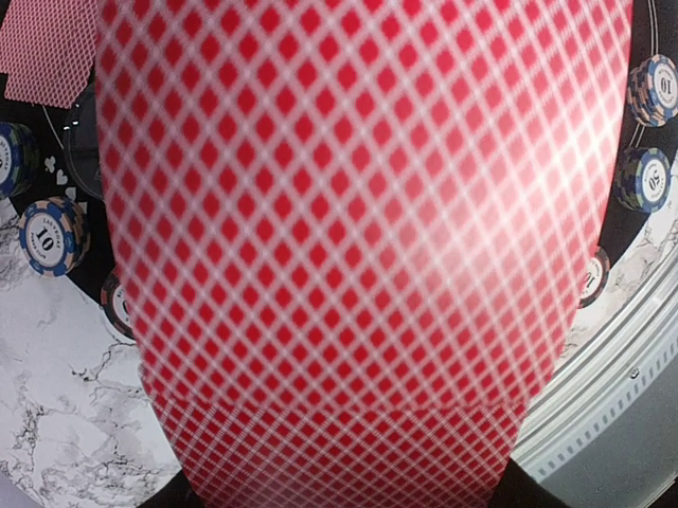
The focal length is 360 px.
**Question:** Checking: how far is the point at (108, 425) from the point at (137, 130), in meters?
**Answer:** 0.248 meters.

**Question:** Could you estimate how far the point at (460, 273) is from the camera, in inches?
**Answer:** 1.8 inches.

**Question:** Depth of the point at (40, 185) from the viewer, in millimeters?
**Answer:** 142 millimeters.

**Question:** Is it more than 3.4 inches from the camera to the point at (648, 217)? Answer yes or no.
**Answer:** Yes.

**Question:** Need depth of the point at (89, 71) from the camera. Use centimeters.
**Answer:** 12.8 centimeters.

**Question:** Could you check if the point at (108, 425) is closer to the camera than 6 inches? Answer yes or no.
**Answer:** No.

